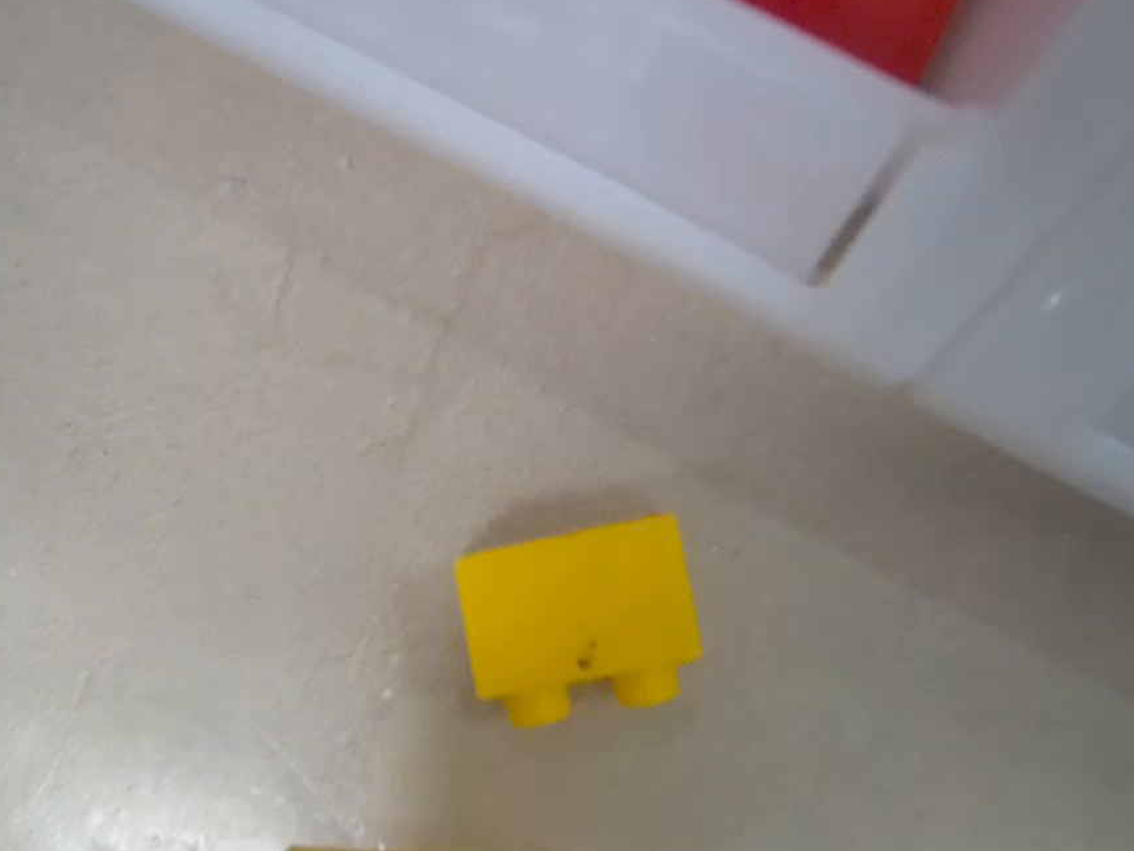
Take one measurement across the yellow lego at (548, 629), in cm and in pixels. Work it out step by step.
Actual size ≈ 3.1 cm
Edge pixels: (469, 645), (692, 602)
Apparent size = √((692 − 469)² + (645 − 602)²) = 227 px
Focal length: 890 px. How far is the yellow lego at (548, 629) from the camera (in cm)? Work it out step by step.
Distance = focal length × actual size / apparent size = 890 × 3.1 / 227 = 12.2 cm
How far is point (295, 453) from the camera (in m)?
0.143
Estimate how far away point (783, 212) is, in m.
0.098
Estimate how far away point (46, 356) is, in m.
0.148
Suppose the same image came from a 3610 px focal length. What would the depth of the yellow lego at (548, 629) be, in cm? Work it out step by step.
Distance = focal length × actual size / apparent size = 3610 × 3.1 / 227 = 49.3 cm
